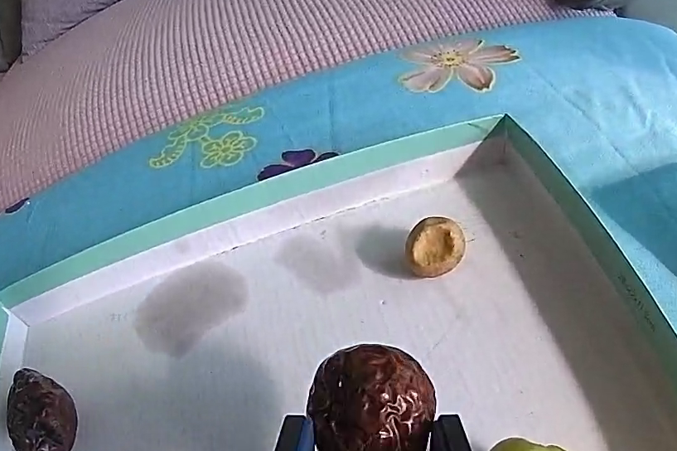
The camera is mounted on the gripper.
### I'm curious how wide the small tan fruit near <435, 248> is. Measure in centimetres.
2.4

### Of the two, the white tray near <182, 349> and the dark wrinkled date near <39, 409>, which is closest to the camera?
dark wrinkled date

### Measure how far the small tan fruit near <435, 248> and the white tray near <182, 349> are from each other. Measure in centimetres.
12.1

